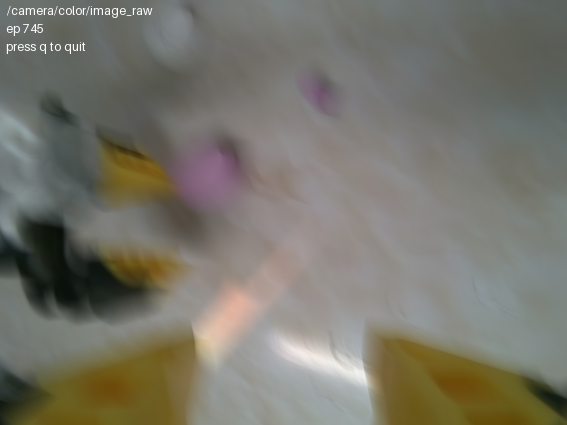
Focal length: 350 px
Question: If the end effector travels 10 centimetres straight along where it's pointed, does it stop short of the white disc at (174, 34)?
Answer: Yes.

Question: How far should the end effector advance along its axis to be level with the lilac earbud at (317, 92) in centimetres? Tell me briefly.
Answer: 17.8 centimetres along the approach axis.

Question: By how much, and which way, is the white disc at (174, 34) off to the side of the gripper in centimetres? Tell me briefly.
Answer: For the white disc at (174, 34): 9.0 centimetres left.

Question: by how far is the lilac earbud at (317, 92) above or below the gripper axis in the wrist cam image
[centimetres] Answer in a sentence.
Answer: Offset is 4.6 centimetres up.

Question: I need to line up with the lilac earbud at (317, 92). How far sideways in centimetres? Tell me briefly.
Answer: Roughly 2.3 centimetres right for the lilac earbud at (317, 92).

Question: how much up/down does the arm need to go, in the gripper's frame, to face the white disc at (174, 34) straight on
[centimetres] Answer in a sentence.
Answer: It's 8.3 centimetres up.

